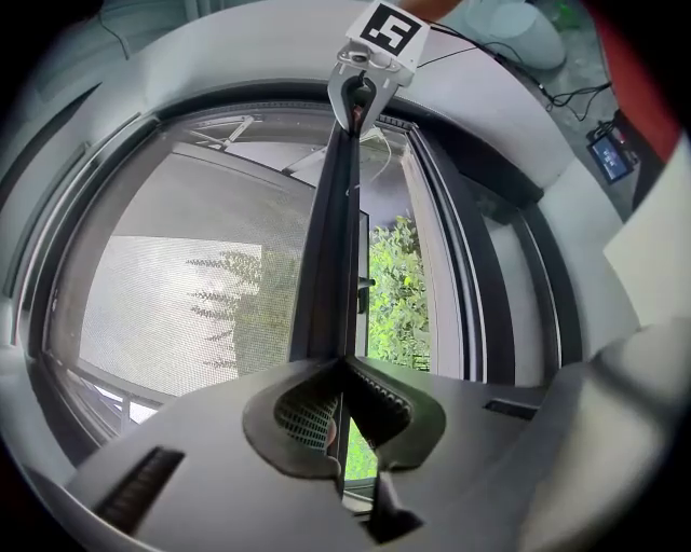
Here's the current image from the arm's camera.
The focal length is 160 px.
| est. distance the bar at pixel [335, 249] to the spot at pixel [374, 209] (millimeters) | 653 |
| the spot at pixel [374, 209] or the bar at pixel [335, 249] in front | bar at pixel [335, 249] |
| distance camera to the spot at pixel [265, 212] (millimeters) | 461 |
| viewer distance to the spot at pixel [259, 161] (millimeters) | 428 |
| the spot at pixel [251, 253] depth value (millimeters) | 405 |
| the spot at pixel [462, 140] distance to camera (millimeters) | 332 |
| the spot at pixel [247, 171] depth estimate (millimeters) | 429 |
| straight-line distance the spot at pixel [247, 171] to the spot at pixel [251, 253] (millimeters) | 283 |
